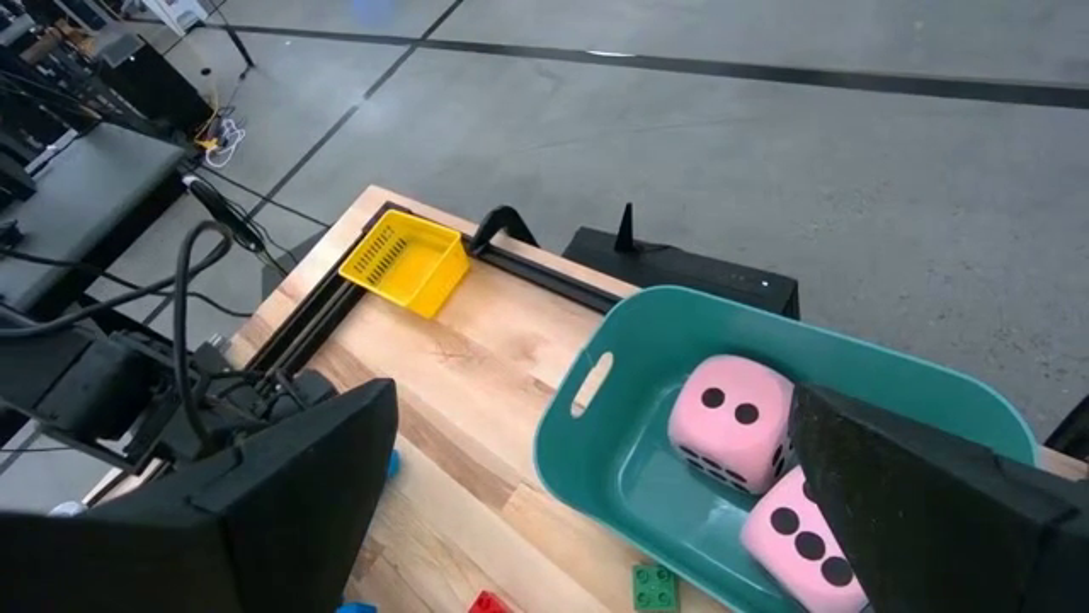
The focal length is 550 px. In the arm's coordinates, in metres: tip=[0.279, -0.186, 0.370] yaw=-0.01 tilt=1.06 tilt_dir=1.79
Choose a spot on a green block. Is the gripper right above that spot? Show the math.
Green block: pixel (652, 578)
Where the gripper would land: below the image
Offset right in the image: about -0.071 m
Offset up in the image: about 0.043 m
Image right, in the arm's axes = (cos(yaw), sin(yaw)) = (cos(-0.01), sin(-0.01)) = (1.000, -0.010)
Image up, in the arm's axes = (-sin(yaw), cos(yaw)) = (0.010, 1.000)
Move = offset right * image right + offset up * image up = -0.071 * (1.000, -0.010) + 0.043 * (0.010, 1.000) = (-0.071, 0.044) m
Target = tip + move = (0.279, -0.186) + (-0.071, 0.044) = (0.208, -0.142) m
Length of the move = sqrt((-0.071)^2 + 0.044^2) = 0.084 m
Lined up (within 0.02 m)? 0.084 >= 0.02, so no
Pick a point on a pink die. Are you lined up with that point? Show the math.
Pink die: pixel (788, 538)
Where the gripper would land: below the image
Offset right in the image: about 0.033 m
Offset up in the image: about 0.045 m
Image right, in the arm's axes = (cos(yaw), sin(yaw)) = (cos(-0.01), sin(-0.01)) = (1.000, -0.010)
Image up, in the arm's axes = (-sin(yaw), cos(yaw)) = (0.010, 1.000)
Move = offset right * image right + offset up * image up = 0.033 * (1.000, -0.010) + 0.045 * (0.010, 1.000) = (0.033, 0.045) m
Target = tip + move = (0.279, -0.186) + (0.033, 0.045) = (0.312, -0.141) m
Length of the move = sqrt(0.033^2 + 0.045^2) = 0.056 m
Lined up (within 0.02 m)? 0.056 >= 0.02, so no
